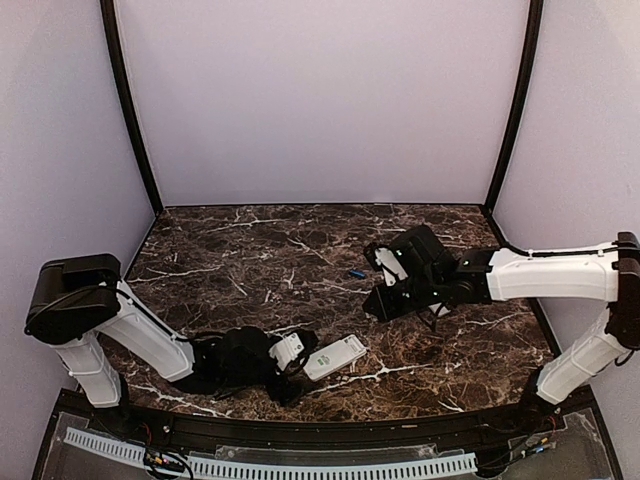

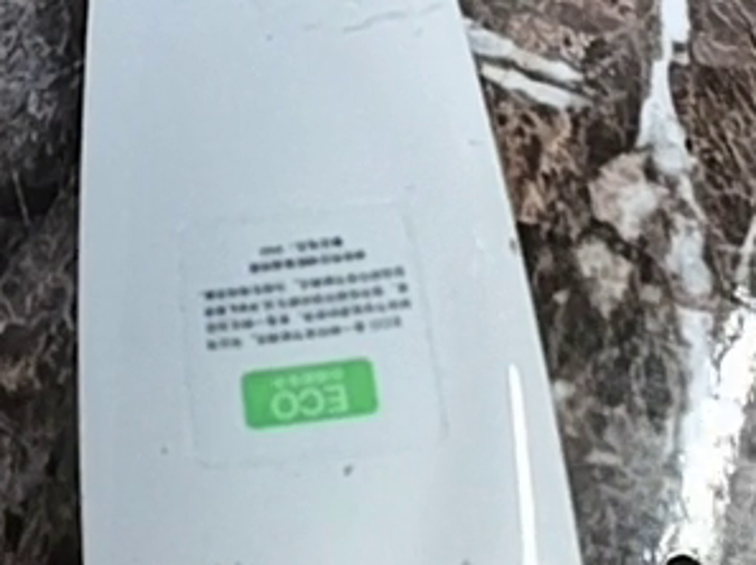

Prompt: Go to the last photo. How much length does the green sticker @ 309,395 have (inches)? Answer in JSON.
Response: {"estimate_in": 0.6}

